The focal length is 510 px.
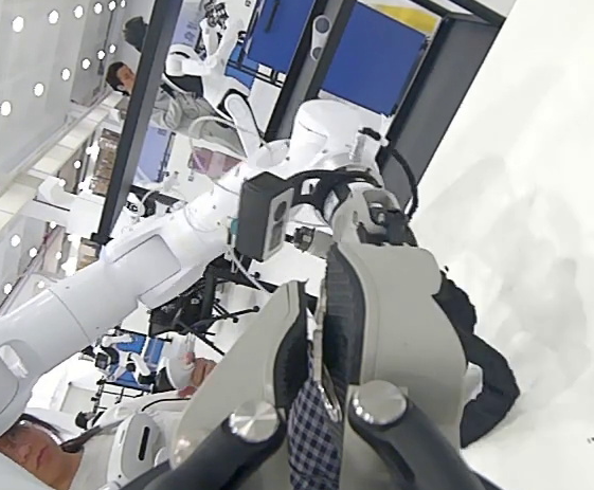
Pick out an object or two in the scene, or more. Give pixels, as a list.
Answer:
- key [321, 363]

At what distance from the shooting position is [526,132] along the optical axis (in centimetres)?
58.4

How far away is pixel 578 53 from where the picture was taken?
53.9 centimetres

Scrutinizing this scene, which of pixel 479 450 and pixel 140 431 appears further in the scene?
pixel 140 431

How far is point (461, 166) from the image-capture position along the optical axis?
0.695 m

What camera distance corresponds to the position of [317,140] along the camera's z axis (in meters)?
0.520

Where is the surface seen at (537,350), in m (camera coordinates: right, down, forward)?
(0.227, 0.102, 0.465)

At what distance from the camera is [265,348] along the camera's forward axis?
0.352 ft

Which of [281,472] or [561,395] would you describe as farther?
[561,395]

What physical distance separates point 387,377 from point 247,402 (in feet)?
0.089

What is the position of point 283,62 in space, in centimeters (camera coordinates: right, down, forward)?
(-6.7, -70.2, 202.4)

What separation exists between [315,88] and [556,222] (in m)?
0.656

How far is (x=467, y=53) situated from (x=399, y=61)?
3.416ft

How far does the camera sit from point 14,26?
5642 millimetres

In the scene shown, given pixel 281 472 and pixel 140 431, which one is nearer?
pixel 281 472

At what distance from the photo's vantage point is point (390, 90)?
7.354 ft

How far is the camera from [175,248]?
0.641m

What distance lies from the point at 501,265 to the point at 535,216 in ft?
0.212
